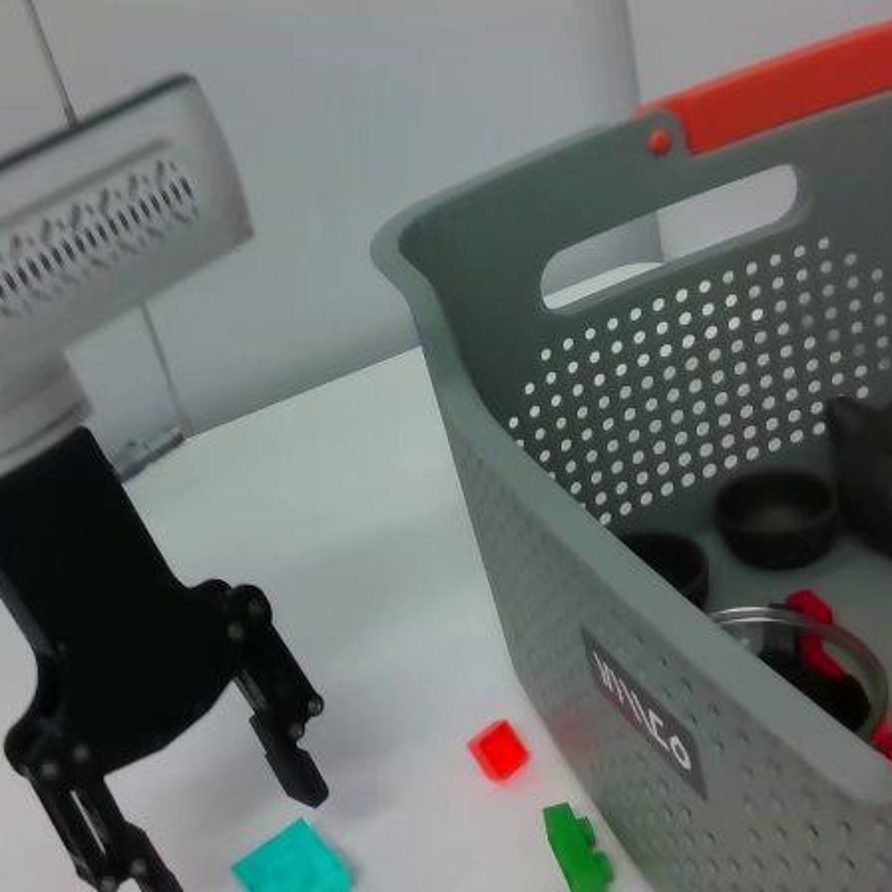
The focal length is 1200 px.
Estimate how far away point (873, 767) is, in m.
0.212
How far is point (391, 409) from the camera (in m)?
0.713
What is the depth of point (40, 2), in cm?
65.8
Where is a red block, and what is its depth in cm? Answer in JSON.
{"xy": [496, 747], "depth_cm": 44.9}
